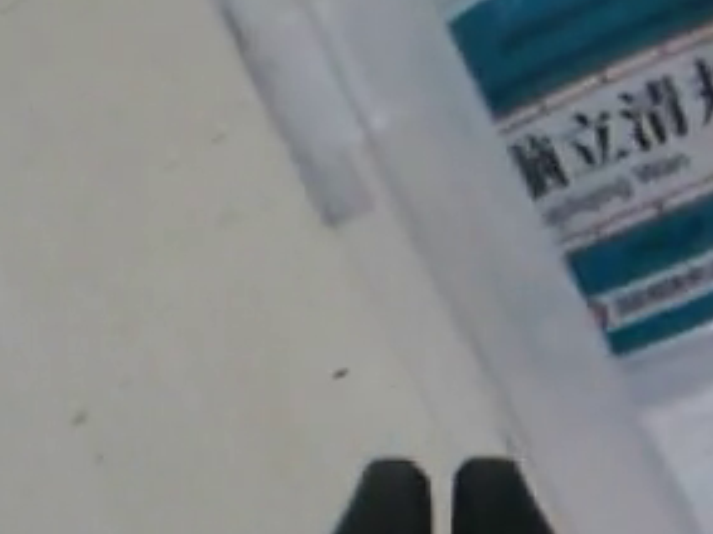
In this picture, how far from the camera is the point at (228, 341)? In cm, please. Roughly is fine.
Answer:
Roughly 32 centimetres.
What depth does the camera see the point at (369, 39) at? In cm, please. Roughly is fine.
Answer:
Roughly 32 centimetres.
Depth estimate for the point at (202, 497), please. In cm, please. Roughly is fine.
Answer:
Roughly 31 centimetres.
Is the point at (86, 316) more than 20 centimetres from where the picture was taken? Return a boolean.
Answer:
True
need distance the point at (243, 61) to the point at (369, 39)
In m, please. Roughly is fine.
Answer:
Roughly 0.03 metres.
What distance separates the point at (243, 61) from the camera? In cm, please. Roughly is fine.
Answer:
Roughly 32 centimetres.
